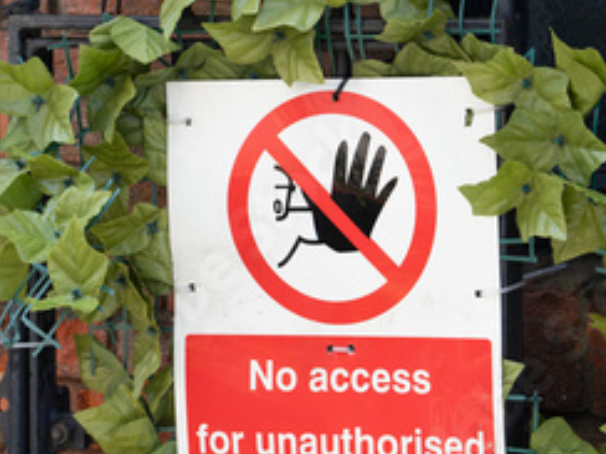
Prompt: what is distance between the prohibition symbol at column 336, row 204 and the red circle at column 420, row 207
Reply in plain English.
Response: My estimate is 0.10 m.

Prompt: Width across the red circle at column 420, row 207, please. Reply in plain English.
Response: That'd be about 0.27 m.

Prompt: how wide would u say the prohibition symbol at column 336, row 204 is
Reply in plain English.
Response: Looks like 0.27 m.

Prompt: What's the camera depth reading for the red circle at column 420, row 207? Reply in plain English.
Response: Estimated at 2.39 m.

